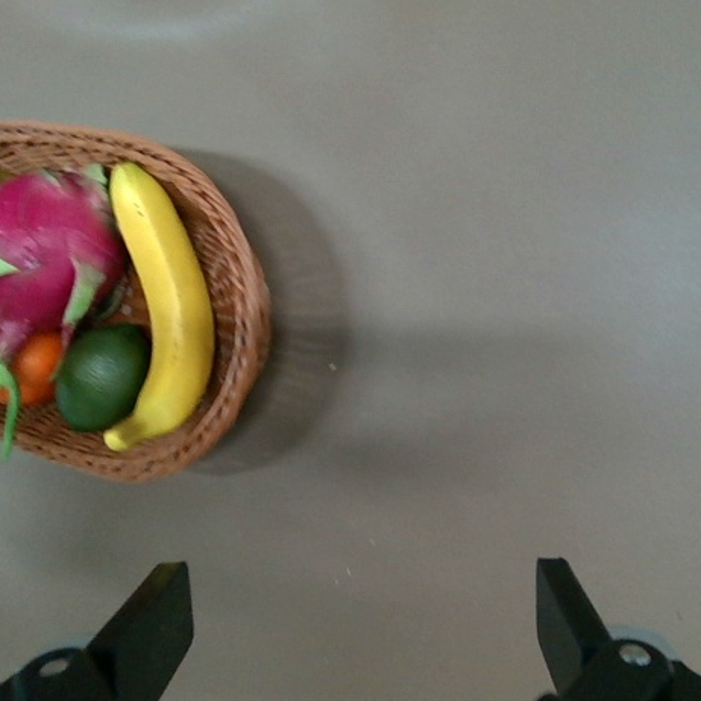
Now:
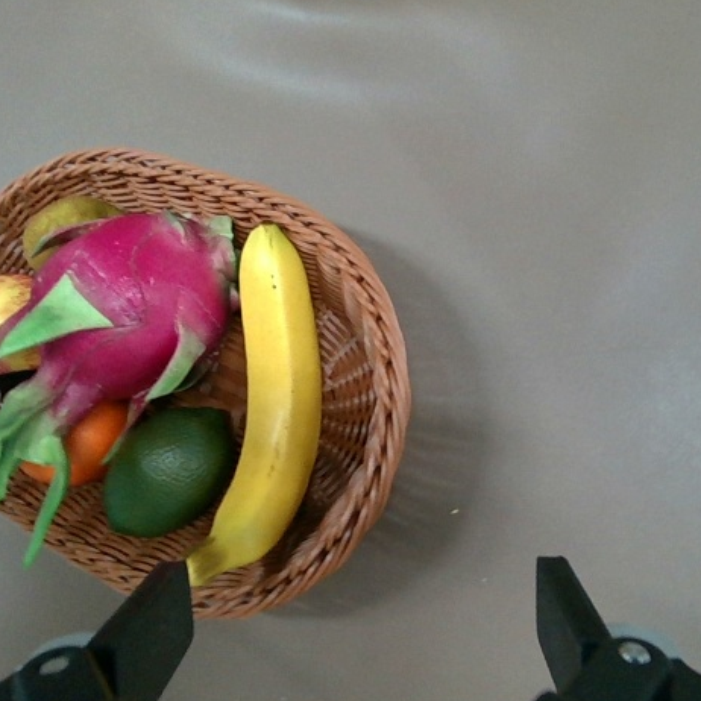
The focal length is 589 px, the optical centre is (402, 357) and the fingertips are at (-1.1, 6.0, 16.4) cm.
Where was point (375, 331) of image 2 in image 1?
[220, 233]
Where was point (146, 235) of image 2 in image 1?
[28, 192]
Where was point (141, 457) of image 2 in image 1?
[74, 368]
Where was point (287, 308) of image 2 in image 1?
[156, 229]
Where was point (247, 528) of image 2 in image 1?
[161, 403]
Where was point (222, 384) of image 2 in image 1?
[138, 304]
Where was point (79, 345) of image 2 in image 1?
out of view
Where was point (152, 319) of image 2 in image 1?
[50, 259]
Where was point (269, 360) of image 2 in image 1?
[153, 274]
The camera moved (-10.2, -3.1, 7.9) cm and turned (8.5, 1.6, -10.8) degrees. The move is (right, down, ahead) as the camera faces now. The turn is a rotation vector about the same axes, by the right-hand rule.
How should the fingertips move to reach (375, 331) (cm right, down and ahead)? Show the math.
Same point in image 1: (220, 233)
Lens distortion: small
Corrected for the turn = (220, 233) rotated by (-8.5, -1.6, 10.8) degrees = (225, 288)
Disparity in x = 225 − 375 = -150 px
Pixels from centre = 225 − 402 = -177 px
Depth = (focal length × move right − pixels from centre × move ahead) ÷ disparity = (589 × (-10.2) − (-177) × 7.9) ÷ (-150) = (-6007.8 − (-1398.3)) ÷ (-150) = -4609.5 ÷ (-150) = 30.7 cm
Right of the camera = (x − centre x) × depth ÷ focal length = (375 − 402) × 30.7 ÷ 589 = -1.4 cm
Down from the camera = (y − centre y) × depth ÷ focal length = (331 − 357) × 30.7 ÷ 589 = -1.4 cm
From the fingertips = (right, down, depth) − fingertips = (-1.4, -1.4, 30.7) − (-1.1, 6.0, 16.4) = (-0.3, -7.4, 14.3) cm
Would the fingertips close on that exact spot? no
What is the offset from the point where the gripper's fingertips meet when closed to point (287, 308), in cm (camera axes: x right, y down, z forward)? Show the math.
Same point in image 1: (156, 229)
Lens distortion: small
Corrected for the turn = (156, 229) rotated by (-8.5, -1.6, 10.8) degrees = (163, 273)
Disparity in x = 163 − 287 = -124 px
Pixels from centre = 163 − 402 = -239 px
Depth = (focal length × move right − pixels from centre × move ahead) ÷ disparity = (589 × (-10.2) − (-239) × 7.9) ÷ (-124) = (-6007.8 − (-1888.1)) ÷ (-124) = -4119.7 ÷ (-124) = 33.2 cm
Right of the camera = (x − centre x) × depth ÷ focal length = (287 − 402) × 33.2 ÷ 589 = -6.5 cm
Down from the camera = (y − centre y) × depth ÷ focal length = (308 − 357) × 33.2 ÷ 589 = -2.8 cm
From the fingertips = (right, down, depth) − fingertips = (-6.5, -2.8, 33.2) − (-1.1, 6.0, 16.4) = (-5.4, -8.8, 16.8) cm
Would the fingertips close on that exact spot? no
